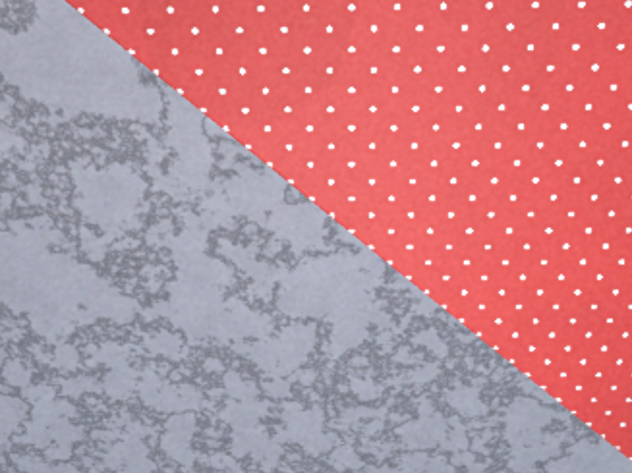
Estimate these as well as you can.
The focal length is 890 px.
Could you estimate how far the spot at [176, 53] is from the camera? -> roughly 1.3ft
Is it the spot at [561, 446] or the spot at [275, 269] that's closer to the camera? -> the spot at [275, 269]
What's the z-distance of the spot at [590, 435] from the camera? -> roughly 5.6ft
How far away from the viewer does the spot at [76, 273] sit? -> roughly 5.0ft
How far does the spot at [165, 294] lie from the point of view of this shot? -> roughly 5.0ft
